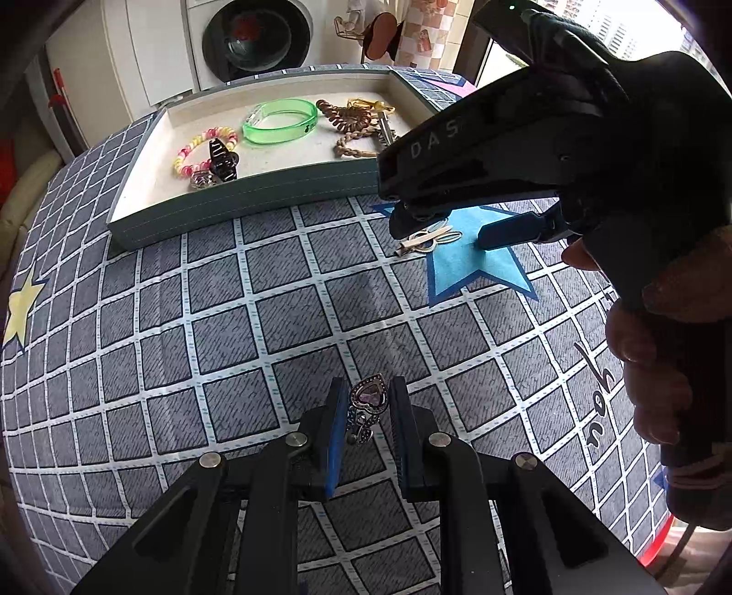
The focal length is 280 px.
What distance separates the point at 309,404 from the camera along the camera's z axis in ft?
0.456

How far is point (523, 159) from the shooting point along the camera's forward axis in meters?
0.063

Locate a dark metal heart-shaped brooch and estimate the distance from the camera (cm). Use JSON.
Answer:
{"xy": [368, 398], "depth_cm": 12.4}

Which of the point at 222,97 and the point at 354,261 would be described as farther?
the point at 222,97

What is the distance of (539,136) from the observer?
52mm

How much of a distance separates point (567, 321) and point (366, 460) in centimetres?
17.6

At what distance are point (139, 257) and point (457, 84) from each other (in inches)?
20.24

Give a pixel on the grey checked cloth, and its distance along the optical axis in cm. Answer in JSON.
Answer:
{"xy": [228, 320], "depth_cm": 15.2}

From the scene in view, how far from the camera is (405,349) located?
15.7cm

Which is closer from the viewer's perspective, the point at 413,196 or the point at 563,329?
the point at 413,196

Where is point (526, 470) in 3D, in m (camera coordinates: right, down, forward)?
(0.041, 0.041, 0.057)

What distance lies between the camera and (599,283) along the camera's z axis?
20.2 centimetres

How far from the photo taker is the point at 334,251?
0.178m

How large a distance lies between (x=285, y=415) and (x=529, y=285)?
18.6 cm

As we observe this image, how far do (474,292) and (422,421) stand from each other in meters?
0.117

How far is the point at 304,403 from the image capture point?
5.47 inches

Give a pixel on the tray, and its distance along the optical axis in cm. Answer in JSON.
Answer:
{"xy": [238, 196], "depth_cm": 16.2}

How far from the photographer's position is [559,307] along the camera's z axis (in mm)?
183

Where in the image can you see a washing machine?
(247, 41)

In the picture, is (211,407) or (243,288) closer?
(211,407)

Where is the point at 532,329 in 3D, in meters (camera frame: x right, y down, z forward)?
(0.114, 0.012, 0.172)
